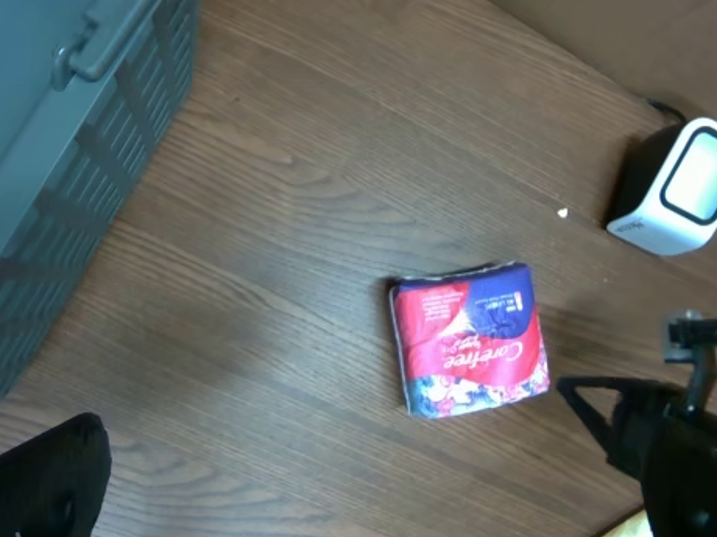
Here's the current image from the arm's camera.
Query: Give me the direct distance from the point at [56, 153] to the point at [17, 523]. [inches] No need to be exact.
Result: 8
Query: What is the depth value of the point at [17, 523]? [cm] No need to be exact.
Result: 7
